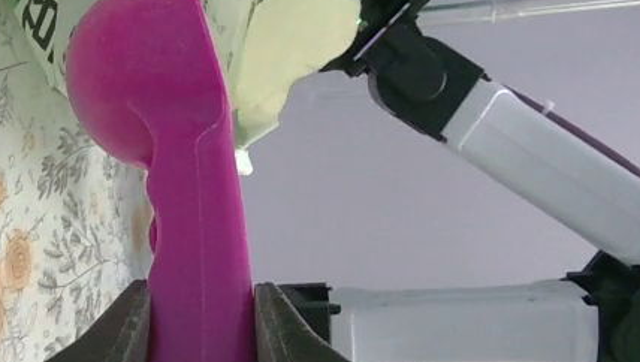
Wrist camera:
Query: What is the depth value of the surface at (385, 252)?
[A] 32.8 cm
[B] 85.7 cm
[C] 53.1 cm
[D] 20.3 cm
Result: [B] 85.7 cm
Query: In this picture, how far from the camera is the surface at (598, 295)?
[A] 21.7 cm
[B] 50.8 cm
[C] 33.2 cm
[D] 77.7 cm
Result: [B] 50.8 cm
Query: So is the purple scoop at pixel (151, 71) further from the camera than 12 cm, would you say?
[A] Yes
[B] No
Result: [A] Yes
